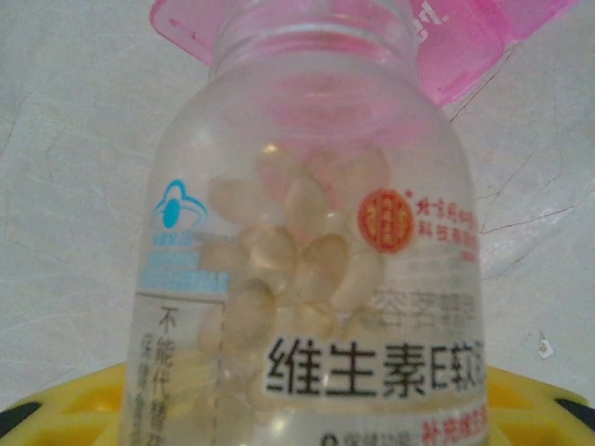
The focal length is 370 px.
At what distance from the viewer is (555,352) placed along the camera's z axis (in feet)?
0.440

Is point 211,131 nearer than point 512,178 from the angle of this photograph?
Yes

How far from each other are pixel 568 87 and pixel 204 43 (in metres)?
0.112

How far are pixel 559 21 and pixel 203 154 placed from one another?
4.37 inches

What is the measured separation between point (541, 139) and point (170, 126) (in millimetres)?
120

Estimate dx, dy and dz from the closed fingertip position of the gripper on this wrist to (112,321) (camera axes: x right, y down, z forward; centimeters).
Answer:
(-7.5, 0.5, 5.7)

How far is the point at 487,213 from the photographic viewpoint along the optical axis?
4.79 inches

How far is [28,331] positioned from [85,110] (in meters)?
0.100

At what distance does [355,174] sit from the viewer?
2.28 inches

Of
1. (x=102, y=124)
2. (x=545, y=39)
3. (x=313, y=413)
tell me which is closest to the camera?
(x=313, y=413)

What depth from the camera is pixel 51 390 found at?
2.60 inches

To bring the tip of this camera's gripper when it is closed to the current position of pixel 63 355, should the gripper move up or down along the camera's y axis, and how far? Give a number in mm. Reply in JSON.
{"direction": "down", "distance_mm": 22}

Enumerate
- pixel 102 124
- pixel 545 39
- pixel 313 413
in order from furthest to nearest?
pixel 102 124 > pixel 545 39 > pixel 313 413

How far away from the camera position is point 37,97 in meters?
0.125

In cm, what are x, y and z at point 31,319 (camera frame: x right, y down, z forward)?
(-11.1, 4.0, 15.3)

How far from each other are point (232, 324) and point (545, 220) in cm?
11.6

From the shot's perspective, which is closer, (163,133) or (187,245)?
(187,245)

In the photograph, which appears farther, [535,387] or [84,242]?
[84,242]

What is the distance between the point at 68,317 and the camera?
151 millimetres

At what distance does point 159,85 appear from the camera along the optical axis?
0.120 metres

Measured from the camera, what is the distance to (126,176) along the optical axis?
130 mm

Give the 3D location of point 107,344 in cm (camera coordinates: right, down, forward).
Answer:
(-7.8, 5.1, 15.3)

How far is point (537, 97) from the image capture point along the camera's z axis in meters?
0.110

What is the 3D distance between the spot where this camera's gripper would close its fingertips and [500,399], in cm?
4.6

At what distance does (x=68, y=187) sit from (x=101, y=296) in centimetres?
4.5

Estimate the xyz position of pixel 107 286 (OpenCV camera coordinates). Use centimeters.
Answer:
(-7.4, 2.5, 14.5)

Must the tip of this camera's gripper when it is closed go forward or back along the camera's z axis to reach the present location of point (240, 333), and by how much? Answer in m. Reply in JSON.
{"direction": "back", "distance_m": 0.041}
